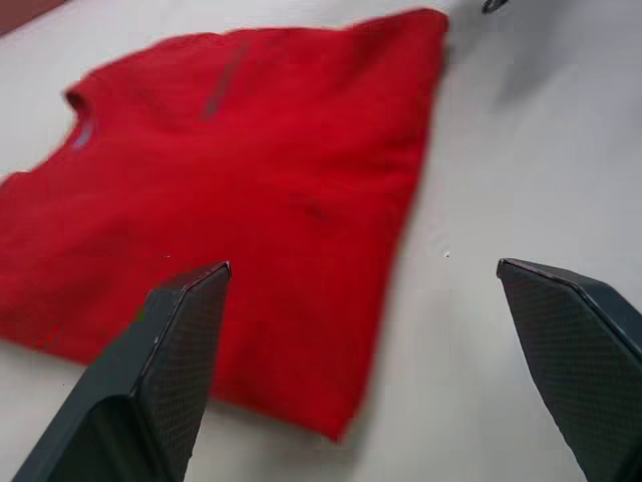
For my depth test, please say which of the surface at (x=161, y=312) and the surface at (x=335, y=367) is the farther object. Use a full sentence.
Comparing the surface at (x=335, y=367) and the surface at (x=161, y=312), the more distant object is the surface at (x=335, y=367).
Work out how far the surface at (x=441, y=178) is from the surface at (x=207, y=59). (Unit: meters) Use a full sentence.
In the real scene, the surface at (x=441, y=178) and the surface at (x=207, y=59) are separated by 0.193 metres, point to point.
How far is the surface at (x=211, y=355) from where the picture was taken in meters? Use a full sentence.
The distance between the lens and the surface at (x=211, y=355) is 0.084 metres.
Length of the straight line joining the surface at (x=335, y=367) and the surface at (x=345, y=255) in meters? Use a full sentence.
The straight-line distance between the surface at (x=335, y=367) and the surface at (x=345, y=255) is 0.043 metres.
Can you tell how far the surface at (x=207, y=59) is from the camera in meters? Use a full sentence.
The range from the camera to the surface at (x=207, y=59) is 0.271 metres.
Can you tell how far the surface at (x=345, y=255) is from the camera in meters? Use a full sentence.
Relative to the camera, the surface at (x=345, y=255) sits at a depth of 0.145 metres.
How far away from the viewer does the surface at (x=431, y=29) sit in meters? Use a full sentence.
From the lens, the surface at (x=431, y=29) is about 0.215 metres away.
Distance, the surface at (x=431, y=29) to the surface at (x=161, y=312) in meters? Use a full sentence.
The segment joining the surface at (x=431, y=29) and the surface at (x=161, y=312) has a length of 0.214 metres.
